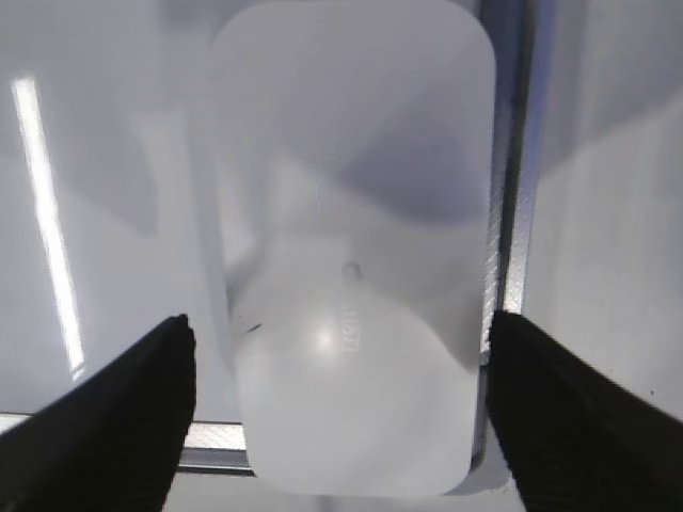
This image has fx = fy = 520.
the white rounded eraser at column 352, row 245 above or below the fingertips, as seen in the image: above
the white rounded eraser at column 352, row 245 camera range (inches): 4.8
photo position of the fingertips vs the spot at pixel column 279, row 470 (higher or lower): higher
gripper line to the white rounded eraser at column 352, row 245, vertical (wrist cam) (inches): up 0.8
